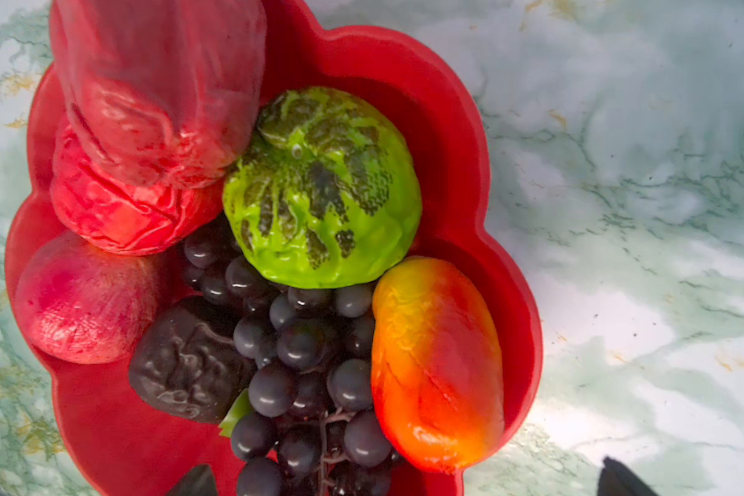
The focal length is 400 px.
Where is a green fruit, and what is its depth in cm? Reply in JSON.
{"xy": [321, 193], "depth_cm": 12.9}
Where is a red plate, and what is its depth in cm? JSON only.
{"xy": [136, 448], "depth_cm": 21.8}
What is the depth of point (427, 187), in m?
0.166
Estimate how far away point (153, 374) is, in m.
0.178
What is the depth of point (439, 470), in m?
0.126
